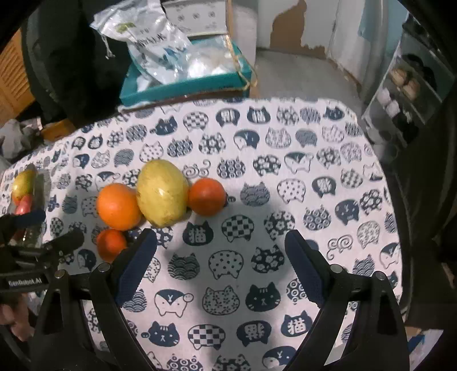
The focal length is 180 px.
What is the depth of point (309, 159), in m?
0.244
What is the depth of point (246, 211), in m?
0.223
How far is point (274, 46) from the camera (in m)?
1.126
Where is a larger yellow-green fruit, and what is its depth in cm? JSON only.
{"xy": [162, 187], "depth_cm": 17.5}
